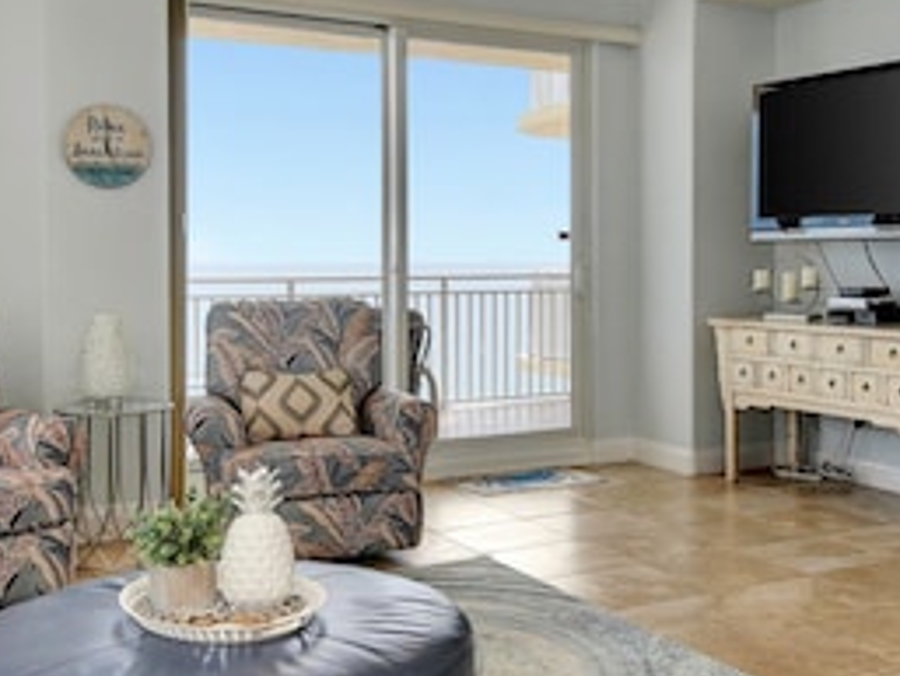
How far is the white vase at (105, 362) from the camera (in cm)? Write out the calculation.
Edges: (105, 313), (105, 401)
Real size ≈ 34.3 cm
Size in pixels = 401 - 313 = 88 px
Focal length ≈ 1200 px
Depth = focal length · real size / size in pixels = 1200 · 34.3 / 88 = 467.7 cm
